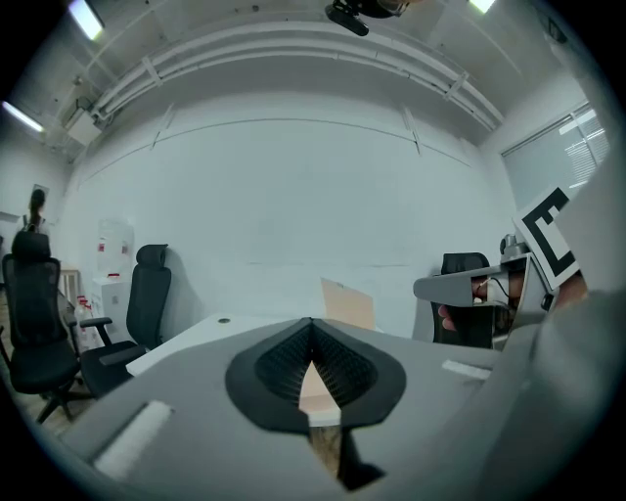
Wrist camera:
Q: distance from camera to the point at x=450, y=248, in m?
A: It's about 0.938 m away.
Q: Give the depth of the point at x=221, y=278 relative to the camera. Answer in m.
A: It's about 0.802 m away.
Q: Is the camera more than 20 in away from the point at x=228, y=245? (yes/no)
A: Yes
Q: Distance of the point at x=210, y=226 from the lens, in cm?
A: About 82.7 cm from the camera.
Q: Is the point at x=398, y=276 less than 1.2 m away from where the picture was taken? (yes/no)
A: Yes
